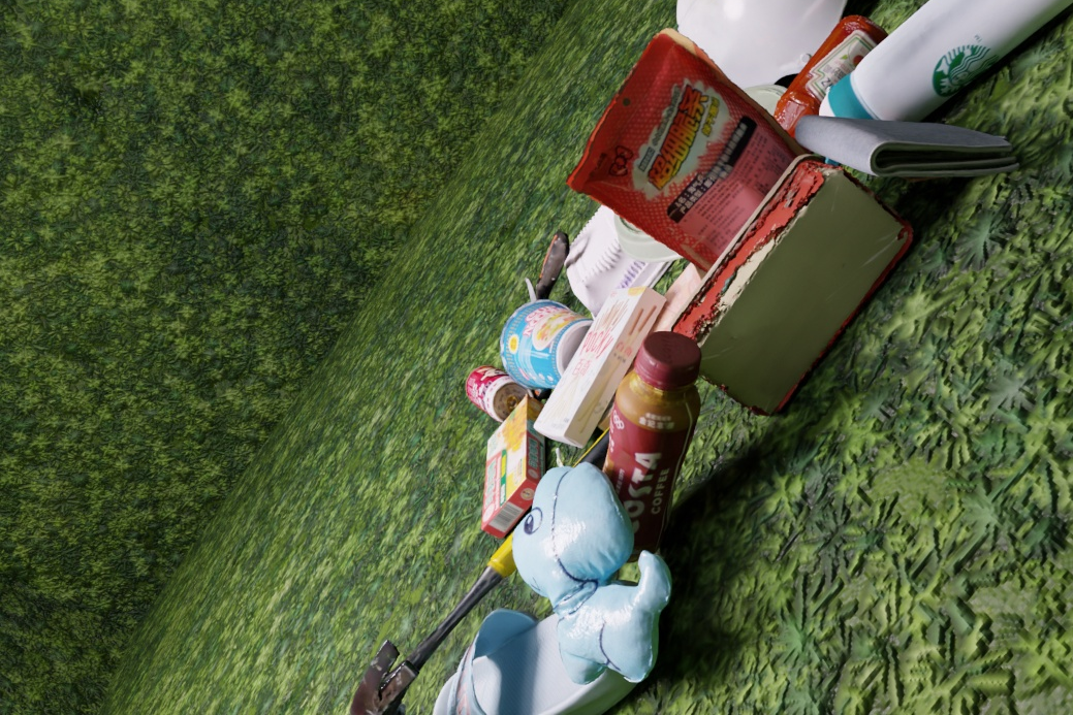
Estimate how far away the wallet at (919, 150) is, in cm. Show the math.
Opposite edges: (798, 142), (1014, 157)
Real span ≈ 14.4 cm
Apparent span = √((1014 - 798)² + (157 - 142)²) = 217 px
Focal length ≈ 950 px
Distance = focal length × real span / apparent span = 950 × 14.4 / 217 = 63.0 cm
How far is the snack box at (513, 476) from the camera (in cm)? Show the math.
Opposite edges: (520, 401), (509, 532)
Real span ≈ 13.8 cm
Apparent span = √((520 - 509)² + (532 - 401)²) = 131 px
Distance = focal length × real span / apparent span = 950 × 13.8 / 131 = 100.1 cm
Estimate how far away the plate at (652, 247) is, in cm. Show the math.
Opposite edges: (621, 249), (784, 91)
Real span ≈ 22.1 cm
Apparent span = √((784 - 621)² + (249 - 91)²) = 227 px
Distance = focal length × real span / apparent span = 950 × 22.1 / 227 = 92.5 cm
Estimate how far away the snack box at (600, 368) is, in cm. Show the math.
Opposite edges: (644, 287), (556, 441)
Real span ≈ 16.4 cm
Apparent span = √((644 - 556)² + (441 - 287)²) = 177 px
Distance = focal length × real span / apparent span = 950 × 16.4 / 177 = 88.0 cm
